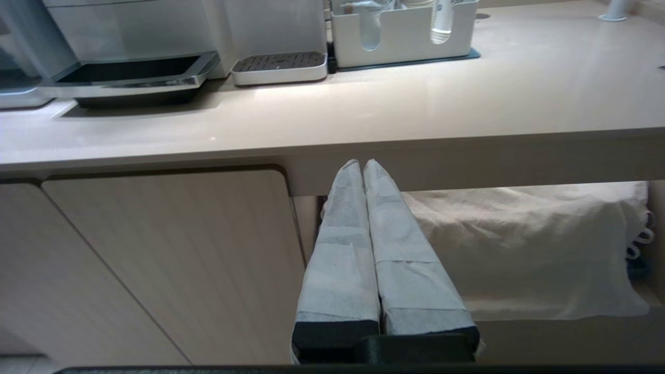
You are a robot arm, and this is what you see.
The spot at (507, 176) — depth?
20.2 inches
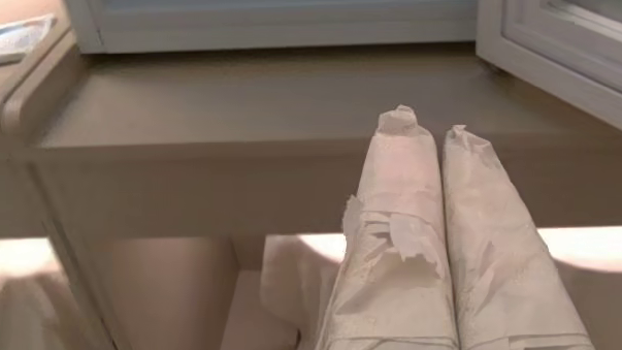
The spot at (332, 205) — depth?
21.1 inches
